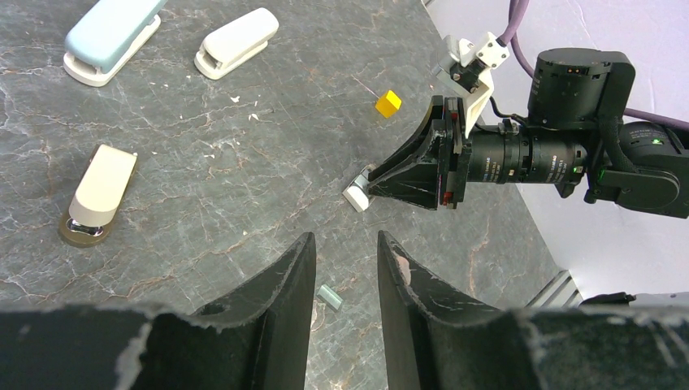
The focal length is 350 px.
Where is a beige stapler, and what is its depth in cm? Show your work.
Location: (97, 201)
Edges: (75, 246), (120, 150)
Span in the image = sqrt((120 - 75)^2 + (246 - 150)^2) = 106 px
Physical span ≈ 6.6 cm
Distance from the camera = focal length * physical span / span in the image = 350 * 6.6 / 106 = 21.8 cm
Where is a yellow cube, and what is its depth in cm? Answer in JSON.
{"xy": [388, 103], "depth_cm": 50.2}
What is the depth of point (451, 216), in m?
0.526
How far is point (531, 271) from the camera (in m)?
0.627
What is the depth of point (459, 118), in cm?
31.8
